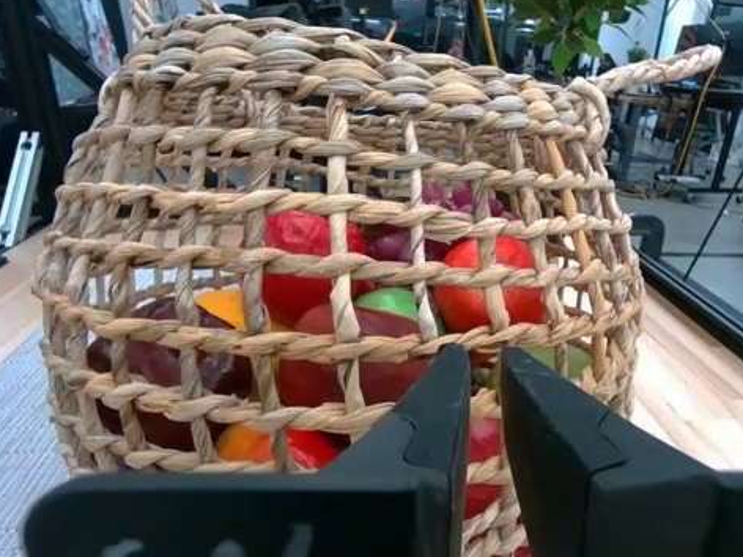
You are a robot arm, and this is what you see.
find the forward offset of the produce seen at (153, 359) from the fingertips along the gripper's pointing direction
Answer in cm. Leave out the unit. 3.7
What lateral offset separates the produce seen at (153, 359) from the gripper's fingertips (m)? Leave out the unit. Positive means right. -0.097
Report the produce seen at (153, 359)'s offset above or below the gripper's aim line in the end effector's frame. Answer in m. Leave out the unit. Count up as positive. -0.021
